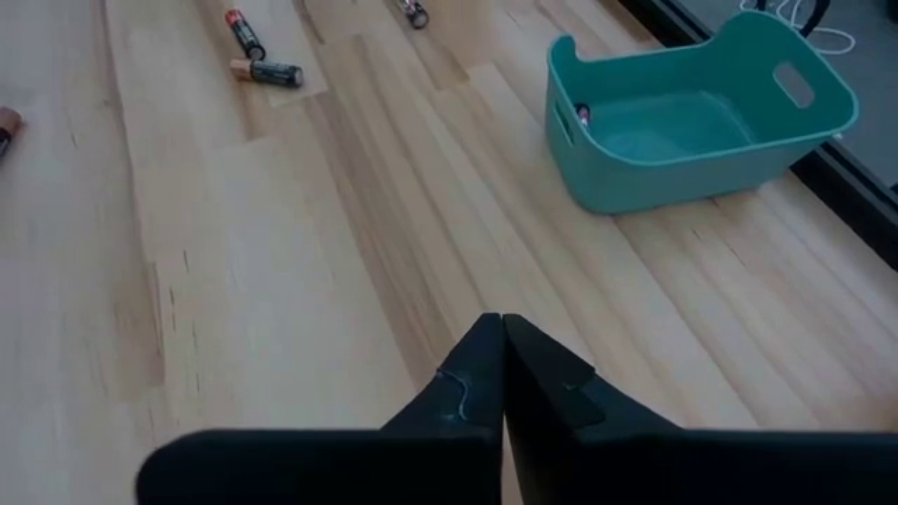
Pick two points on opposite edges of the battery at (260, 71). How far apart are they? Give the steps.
Physical size ≈ 5.1 cm
Opposite edges: (231, 67), (302, 77)
Apparent size = √((302 − 231)² + (77 − 67)²) = 72 px
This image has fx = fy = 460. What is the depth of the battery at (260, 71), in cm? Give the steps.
Distance from the camera = focal length × physical size / apparent size = 460 × 5.1 / 72 = 32.6 cm
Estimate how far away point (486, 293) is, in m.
0.246
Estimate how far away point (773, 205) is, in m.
0.277
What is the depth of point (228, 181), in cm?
27.9
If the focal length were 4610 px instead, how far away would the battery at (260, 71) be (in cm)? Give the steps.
Distance from the camera = focal length × physical size / apparent size = 4610 × 5.1 / 72 = 326.5 cm
